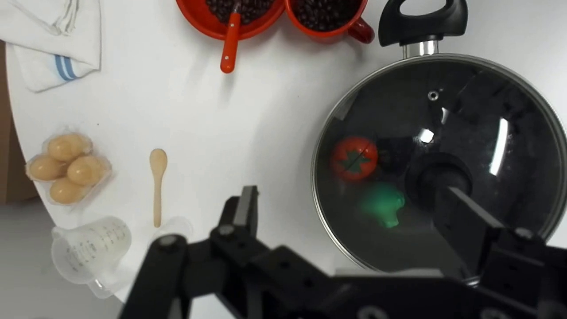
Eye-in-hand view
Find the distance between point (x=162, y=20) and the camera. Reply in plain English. Point (x=162, y=20) sits about 47.8 cm away.
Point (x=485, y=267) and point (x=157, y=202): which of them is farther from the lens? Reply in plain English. Point (x=157, y=202), I'd say.
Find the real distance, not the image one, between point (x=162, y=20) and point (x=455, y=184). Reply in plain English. It comes to 44.3 cm.
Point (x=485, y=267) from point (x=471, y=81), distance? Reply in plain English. About 28.7 cm, straight-line.
